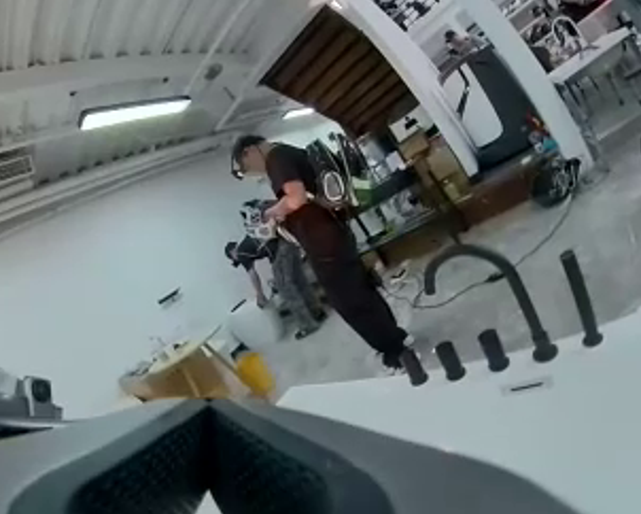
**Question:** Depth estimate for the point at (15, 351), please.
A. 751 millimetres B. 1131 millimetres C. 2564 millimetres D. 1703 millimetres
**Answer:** D. 1703 millimetres

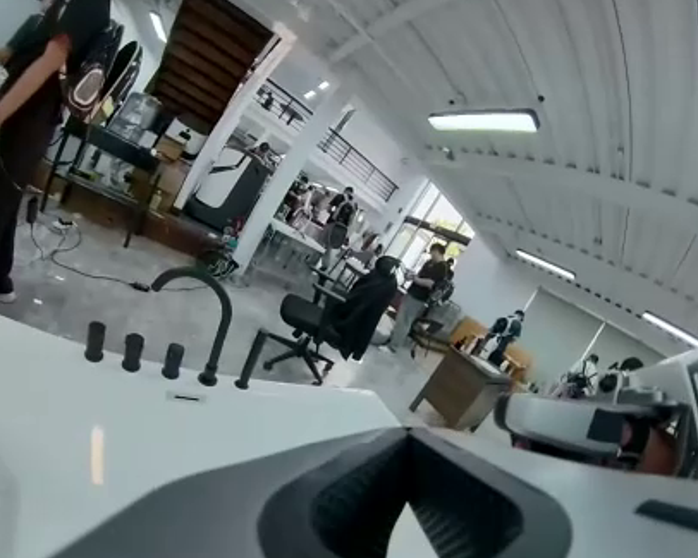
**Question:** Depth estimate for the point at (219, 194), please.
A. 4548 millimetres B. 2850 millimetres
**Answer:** B. 2850 millimetres

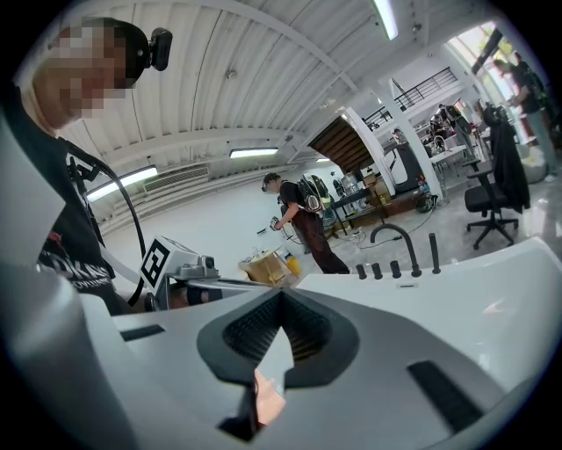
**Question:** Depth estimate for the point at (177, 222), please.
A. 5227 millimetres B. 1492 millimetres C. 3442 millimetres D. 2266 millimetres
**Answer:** D. 2266 millimetres

